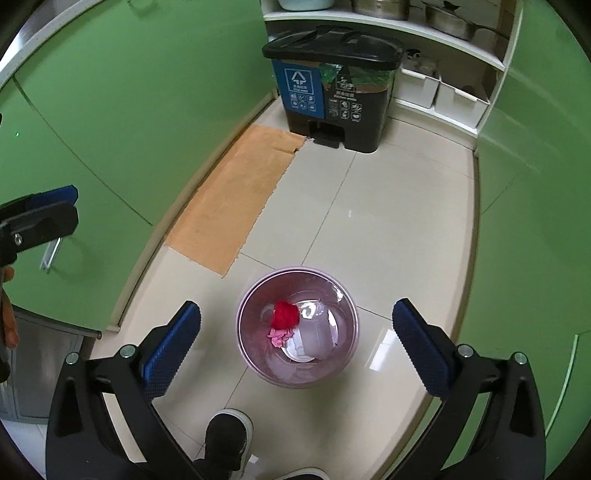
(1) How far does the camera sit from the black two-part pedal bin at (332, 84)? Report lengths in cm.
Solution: 54.4 cm
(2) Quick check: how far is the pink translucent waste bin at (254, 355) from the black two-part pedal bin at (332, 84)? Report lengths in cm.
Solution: 69.6 cm
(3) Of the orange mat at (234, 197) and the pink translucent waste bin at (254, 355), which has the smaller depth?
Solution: the pink translucent waste bin
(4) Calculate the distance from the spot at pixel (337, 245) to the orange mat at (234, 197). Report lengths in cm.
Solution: 36.8 cm
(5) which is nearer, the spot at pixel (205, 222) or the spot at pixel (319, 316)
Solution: the spot at pixel (319, 316)
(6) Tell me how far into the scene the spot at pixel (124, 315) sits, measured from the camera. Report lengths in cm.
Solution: 61.0 cm
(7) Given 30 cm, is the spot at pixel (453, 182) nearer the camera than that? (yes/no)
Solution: no
